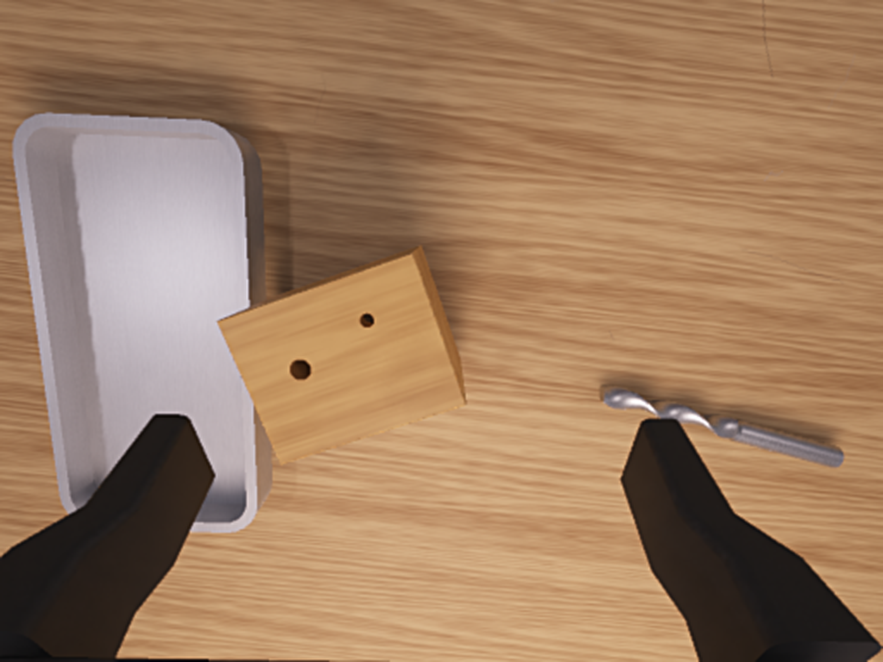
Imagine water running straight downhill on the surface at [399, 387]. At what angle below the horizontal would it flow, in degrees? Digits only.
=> 0
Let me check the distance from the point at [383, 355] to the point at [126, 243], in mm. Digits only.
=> 146
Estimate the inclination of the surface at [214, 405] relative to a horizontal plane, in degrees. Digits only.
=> 0
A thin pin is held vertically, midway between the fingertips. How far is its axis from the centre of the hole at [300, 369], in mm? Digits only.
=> 46
